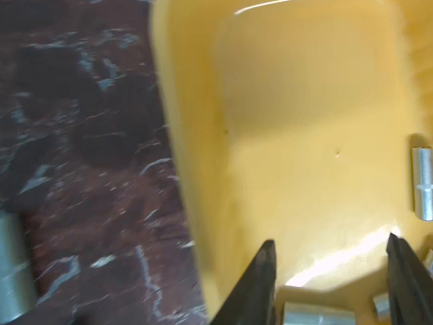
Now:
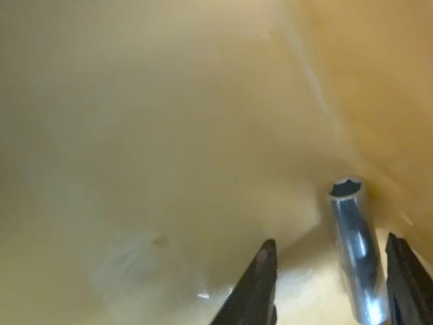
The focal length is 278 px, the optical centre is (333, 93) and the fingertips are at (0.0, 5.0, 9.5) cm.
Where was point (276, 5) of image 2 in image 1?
[403, 61]
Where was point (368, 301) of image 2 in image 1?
[427, 205]
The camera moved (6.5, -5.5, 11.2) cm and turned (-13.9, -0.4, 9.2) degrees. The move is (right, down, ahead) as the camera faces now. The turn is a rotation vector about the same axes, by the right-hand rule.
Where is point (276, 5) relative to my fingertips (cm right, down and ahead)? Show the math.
In image 1: (403, 61)
Lens distortion: small
With the camera's turn undone = (403, 61) rotated by (13.9, 0.4, -9.2) degrees = (398, -23)
Shift in x = 398 − 276 = 122 px
Pixels from centre = 398 − 333 = 65 px
Depth = (focal length × move right − pixels from centre × move ahead) / shift = (278 × 6.5 − 65 × 11.2) / 122 = (1807 − 728) / 122 = 1079 / 122 = 8.8 cm
Right of the camera ≈ -1.8 cm
Down from the camera ≈ -2.6 cm
From the fingertips = (right, down, depth) − fingertips = (-1.8, -2.6, 8.8) − (0.0, 5.0, 9.5) = (-1.8, -7.6, -0.7) cm
Between the fingers? no
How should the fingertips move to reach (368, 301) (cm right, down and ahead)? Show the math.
In image 1: (427, 205)
Lens distortion: small
With the camera's turn undone = (427, 205) rotated by (13.9, 0.4, -9.2) degrees = (434, 117)
Shift in y = 117 − 301 = -184 px
Pixels from centre = 117 − 93 = 24 px
Depth = (focal length × move down − pixels from centre × move ahead) / shift = (278 × (-5.5) − 24 × 11.2) / (-184) = (-1529 − 268.8) / (-184) = -1797.8 / (-184) = 9.8 cm
Right of the camera ≈ 1.2 cm
Down from the camera ≈ 6.9 cm
From the fingertips = (right, down, depth) − fingertips = (1.2, 6.9, 9.8) − (0.0, 5.0, 9.5) = (1.2, 1.9, 0.3) cm
Between the fingers? maybe
